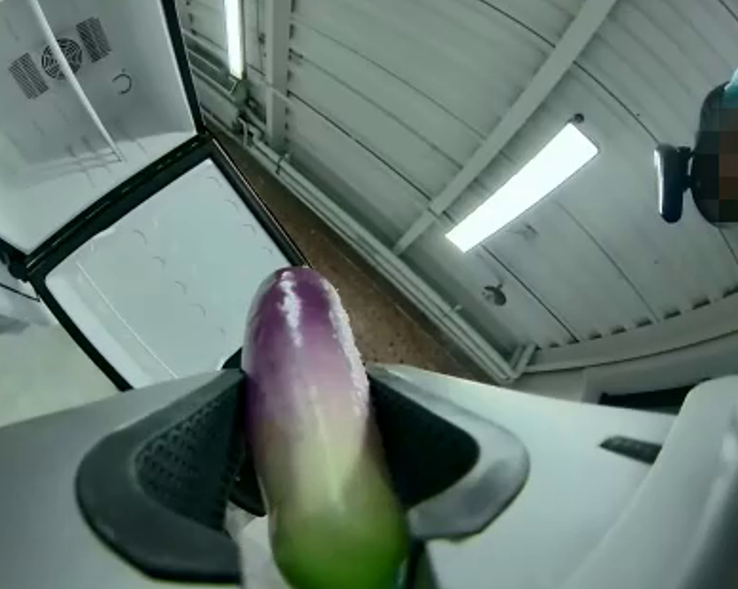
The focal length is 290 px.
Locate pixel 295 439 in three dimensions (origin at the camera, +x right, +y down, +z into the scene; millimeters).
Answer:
(-18, 41, 76)

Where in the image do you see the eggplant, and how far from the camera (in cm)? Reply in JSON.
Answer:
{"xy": [307, 430], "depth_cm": 7.8}

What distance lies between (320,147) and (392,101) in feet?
3.80

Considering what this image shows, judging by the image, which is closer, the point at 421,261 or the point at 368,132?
the point at 368,132

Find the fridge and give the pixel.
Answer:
(67, 82)

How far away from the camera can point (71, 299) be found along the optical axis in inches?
12.65

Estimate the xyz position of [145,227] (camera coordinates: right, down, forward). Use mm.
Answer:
(-401, -108, 409)

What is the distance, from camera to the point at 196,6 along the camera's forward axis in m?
1.85

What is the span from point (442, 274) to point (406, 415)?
3157 mm

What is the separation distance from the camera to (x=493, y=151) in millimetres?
1566

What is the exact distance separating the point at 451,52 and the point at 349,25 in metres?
0.80

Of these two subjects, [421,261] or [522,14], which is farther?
[421,261]

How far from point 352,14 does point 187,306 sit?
218.2cm

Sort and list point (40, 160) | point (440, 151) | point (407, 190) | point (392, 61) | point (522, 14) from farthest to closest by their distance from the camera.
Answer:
point (407, 190) > point (440, 151) > point (392, 61) > point (522, 14) > point (40, 160)

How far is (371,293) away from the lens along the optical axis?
316.0 centimetres

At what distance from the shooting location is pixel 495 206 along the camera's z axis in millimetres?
1682

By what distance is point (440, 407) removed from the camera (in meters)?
0.07

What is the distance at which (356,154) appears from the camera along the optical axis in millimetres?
2565

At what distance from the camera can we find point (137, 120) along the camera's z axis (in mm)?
397
